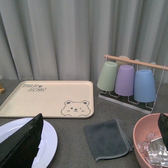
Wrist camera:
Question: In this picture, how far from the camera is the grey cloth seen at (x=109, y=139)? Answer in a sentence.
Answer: In camera coordinates, the grey cloth seen at (x=109, y=139) has a depth of 424 millimetres.

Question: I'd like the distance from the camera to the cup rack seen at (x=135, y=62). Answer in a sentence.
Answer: Seen from the camera, the cup rack seen at (x=135, y=62) lies at a depth of 547 millimetres.

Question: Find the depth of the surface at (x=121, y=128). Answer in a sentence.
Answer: The camera depth at the surface at (x=121, y=128) is 452 millimetres.

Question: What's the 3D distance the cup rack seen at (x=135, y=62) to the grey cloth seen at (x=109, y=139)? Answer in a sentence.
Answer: As the crow flies, the cup rack seen at (x=135, y=62) to the grey cloth seen at (x=109, y=139) is 311 millimetres.

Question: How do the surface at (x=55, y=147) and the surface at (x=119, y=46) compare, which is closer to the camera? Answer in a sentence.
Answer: Weighing the surface at (x=55, y=147) against the surface at (x=119, y=46) for camera distance, the nearer is the surface at (x=55, y=147).

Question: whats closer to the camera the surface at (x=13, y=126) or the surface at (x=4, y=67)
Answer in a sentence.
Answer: When the surface at (x=13, y=126) and the surface at (x=4, y=67) are compared by distance to the camera, the closer is the surface at (x=13, y=126).

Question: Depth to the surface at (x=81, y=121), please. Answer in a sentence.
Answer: The camera depth at the surface at (x=81, y=121) is 512 millimetres.

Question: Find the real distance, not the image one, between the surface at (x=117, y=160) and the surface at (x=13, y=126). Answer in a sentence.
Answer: The surface at (x=13, y=126) lies at a distance from the surface at (x=117, y=160) of about 338 millimetres.

